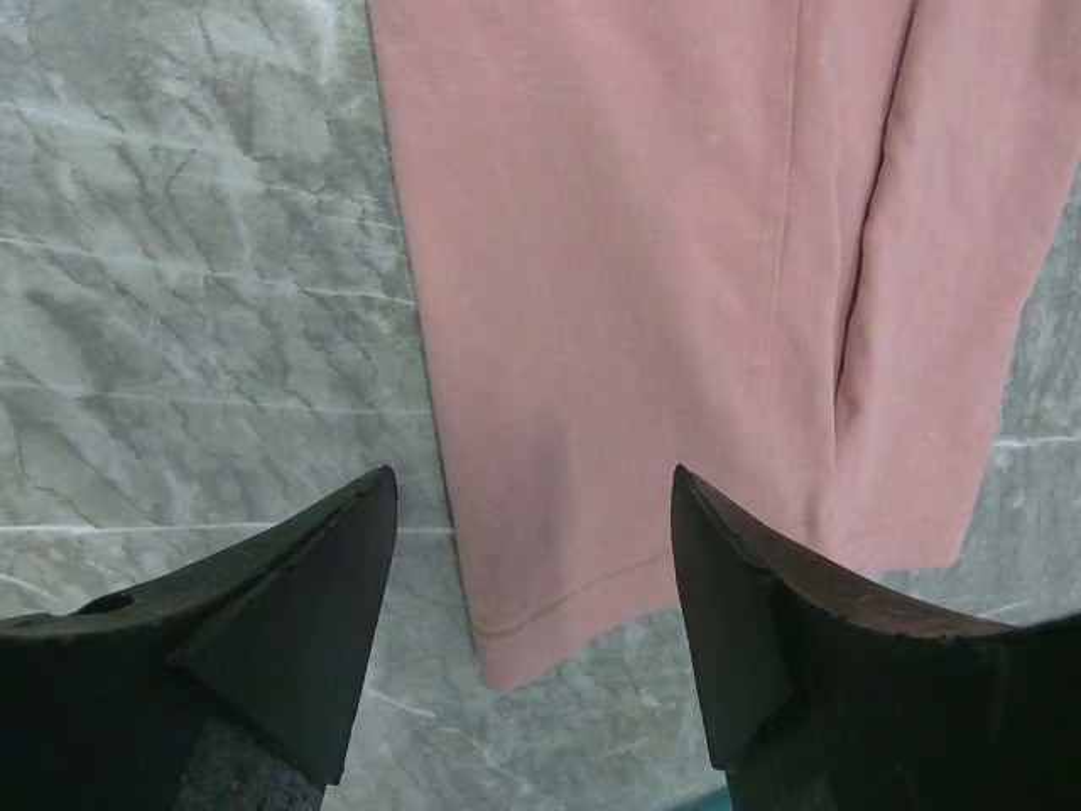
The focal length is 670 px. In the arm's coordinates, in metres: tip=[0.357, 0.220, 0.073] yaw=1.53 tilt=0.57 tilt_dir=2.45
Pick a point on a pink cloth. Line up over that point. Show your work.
Pink cloth: at (730, 237)
Where the gripper would land: (469, 391)
Error right in the image ≈ 0.084 m
Error up in the image ≈ 0.039 m
Image right, in the arm's axes = (cos(yaw), sin(yaw)) = (cos(1.53), sin(1.53)) = (0.041, 0.999)
Image up, in the arm's axes = (-sin(yaw), cos(yaw)) = (-0.999, 0.041)
Move = error right × image right + error up × image up = 0.084 × (0.041, 0.999) + 0.039 × (-0.999, 0.041) = (-0.036, 0.086) m
Goal = tip + move = (0.357, 0.220) + (-0.036, 0.086) = (0.321, 0.306) m
Length of the move = √((-0.036)² + 0.086²) = 0.093 m
Lined up before moving (within 0.02 m)? 0.093 ≥ 0.02, so no
